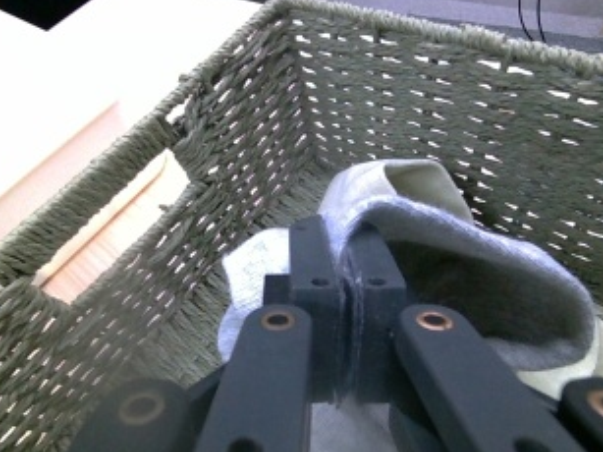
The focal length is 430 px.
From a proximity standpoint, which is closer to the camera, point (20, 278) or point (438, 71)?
point (20, 278)

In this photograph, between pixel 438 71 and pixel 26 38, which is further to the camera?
pixel 26 38

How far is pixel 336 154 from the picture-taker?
0.28 m

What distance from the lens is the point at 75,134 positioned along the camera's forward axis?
0.25m

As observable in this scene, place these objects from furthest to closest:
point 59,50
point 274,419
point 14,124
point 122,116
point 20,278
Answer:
point 14,124 → point 59,50 → point 122,116 → point 20,278 → point 274,419

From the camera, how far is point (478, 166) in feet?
0.68

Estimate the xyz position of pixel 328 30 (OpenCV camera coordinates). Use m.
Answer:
(0.013, -0.093, 0.203)

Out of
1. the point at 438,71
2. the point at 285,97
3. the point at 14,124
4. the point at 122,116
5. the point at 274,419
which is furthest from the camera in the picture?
the point at 14,124

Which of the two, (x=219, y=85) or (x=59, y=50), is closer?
(x=219, y=85)

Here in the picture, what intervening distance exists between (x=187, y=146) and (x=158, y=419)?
0.16 meters

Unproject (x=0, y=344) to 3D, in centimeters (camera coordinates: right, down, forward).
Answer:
(-12.0, 4.7, 16.6)

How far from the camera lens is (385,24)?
181mm

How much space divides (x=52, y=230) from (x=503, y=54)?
0.599 feet

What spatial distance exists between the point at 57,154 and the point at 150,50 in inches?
8.96

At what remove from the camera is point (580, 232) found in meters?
0.20

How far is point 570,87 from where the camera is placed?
0.15m

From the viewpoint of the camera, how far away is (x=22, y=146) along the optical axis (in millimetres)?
348

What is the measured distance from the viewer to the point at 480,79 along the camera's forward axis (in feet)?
0.56

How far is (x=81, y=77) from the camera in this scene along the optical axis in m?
0.34

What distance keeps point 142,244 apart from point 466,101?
16.0 cm

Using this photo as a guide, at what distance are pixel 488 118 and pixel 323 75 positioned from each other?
89 millimetres

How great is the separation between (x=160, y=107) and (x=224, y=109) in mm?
36

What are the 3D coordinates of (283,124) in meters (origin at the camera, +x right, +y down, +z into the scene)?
(-0.011, -0.059, 0.250)
